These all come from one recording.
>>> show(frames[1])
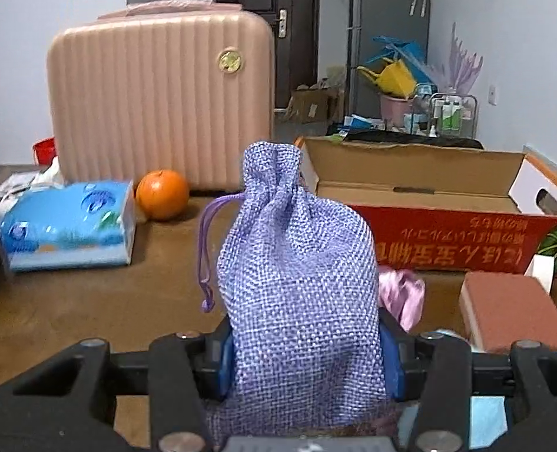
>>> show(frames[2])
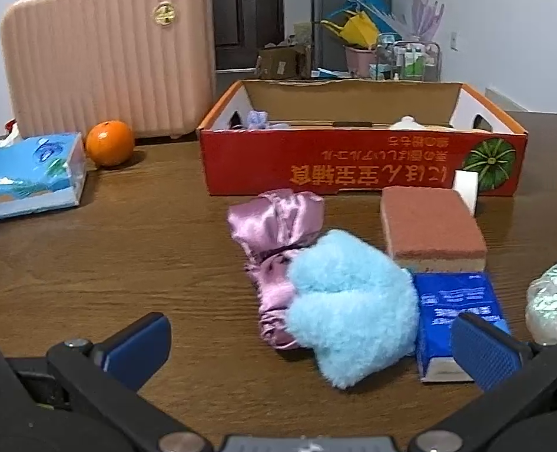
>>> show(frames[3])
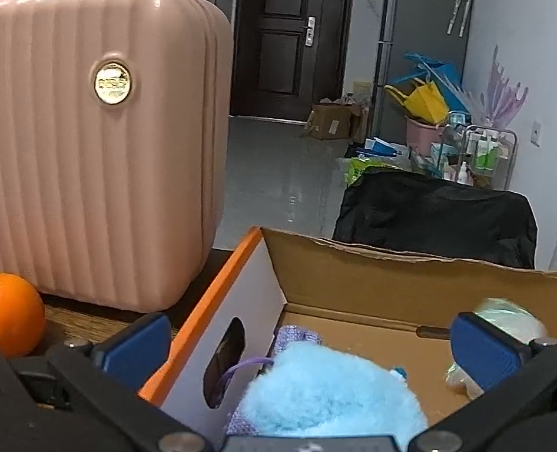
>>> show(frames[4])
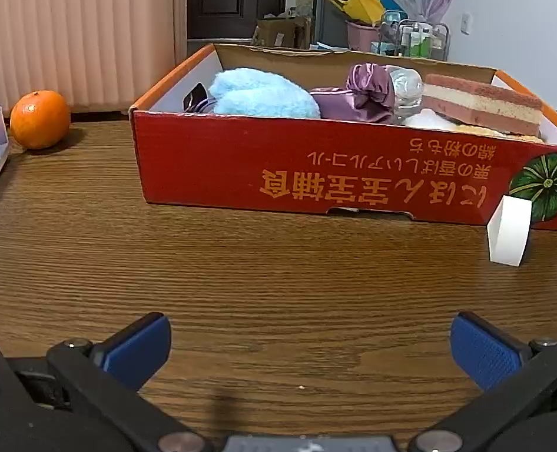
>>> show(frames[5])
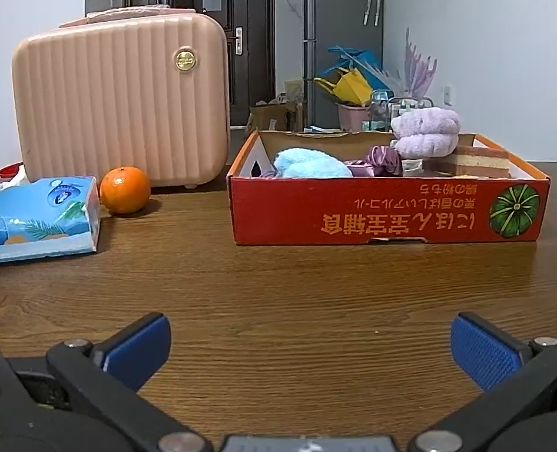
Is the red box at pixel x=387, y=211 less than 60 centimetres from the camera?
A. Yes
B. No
A.
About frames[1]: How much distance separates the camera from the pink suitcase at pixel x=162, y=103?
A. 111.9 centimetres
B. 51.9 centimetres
B.
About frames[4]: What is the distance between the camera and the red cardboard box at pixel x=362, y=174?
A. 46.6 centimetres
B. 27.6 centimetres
B.
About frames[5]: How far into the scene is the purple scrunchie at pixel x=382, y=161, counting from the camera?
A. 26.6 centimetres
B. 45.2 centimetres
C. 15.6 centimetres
B.
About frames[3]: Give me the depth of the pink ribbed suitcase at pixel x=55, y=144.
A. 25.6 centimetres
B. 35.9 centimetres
A.
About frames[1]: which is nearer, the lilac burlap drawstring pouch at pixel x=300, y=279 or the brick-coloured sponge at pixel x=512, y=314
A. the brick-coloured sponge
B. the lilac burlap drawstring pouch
B.
